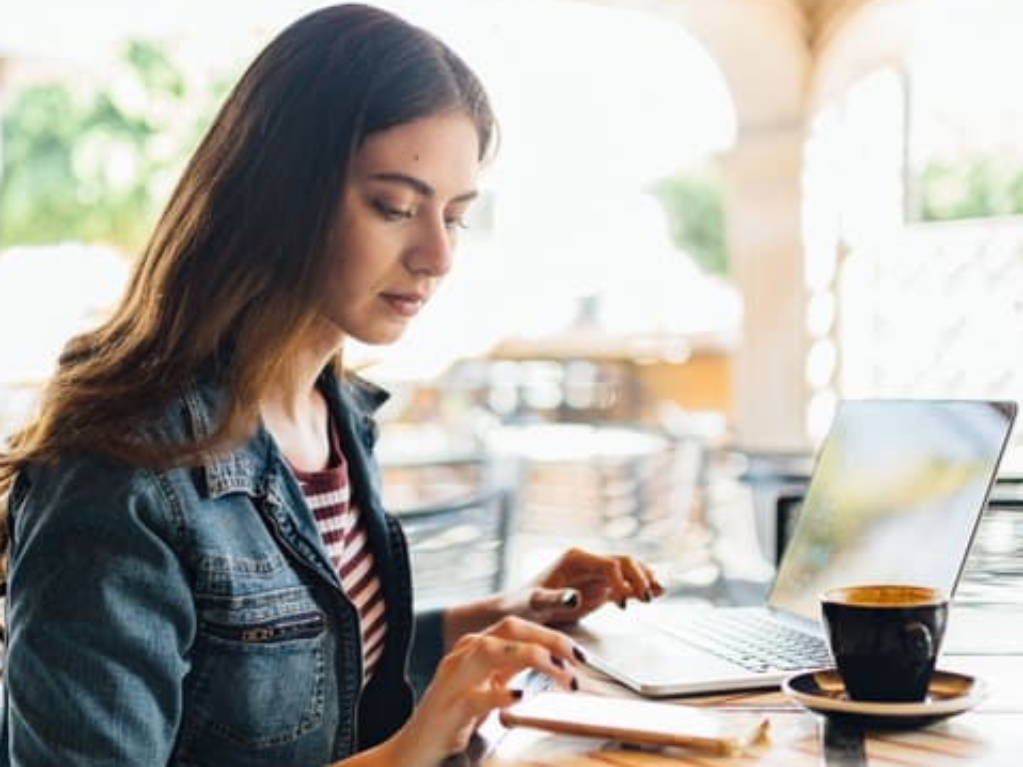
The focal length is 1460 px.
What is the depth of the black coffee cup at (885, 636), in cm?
104.5
